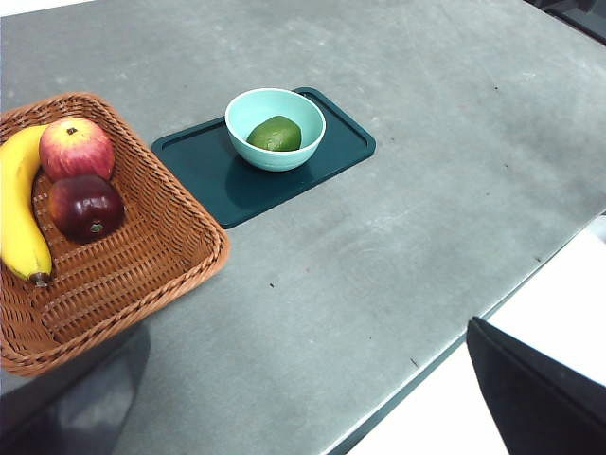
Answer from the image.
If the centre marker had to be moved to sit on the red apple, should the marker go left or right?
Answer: left
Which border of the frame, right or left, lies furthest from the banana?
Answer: right
